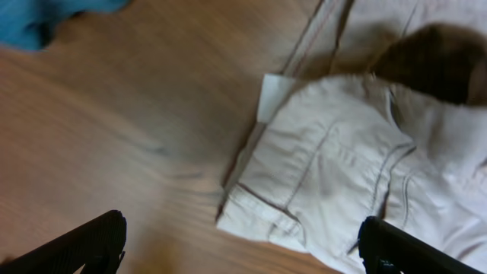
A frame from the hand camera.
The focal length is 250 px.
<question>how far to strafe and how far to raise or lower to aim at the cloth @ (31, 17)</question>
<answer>Left by 11.0 centimetres and up by 7.2 centimetres</answer>
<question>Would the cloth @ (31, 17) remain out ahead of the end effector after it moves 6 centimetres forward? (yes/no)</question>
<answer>Yes</answer>
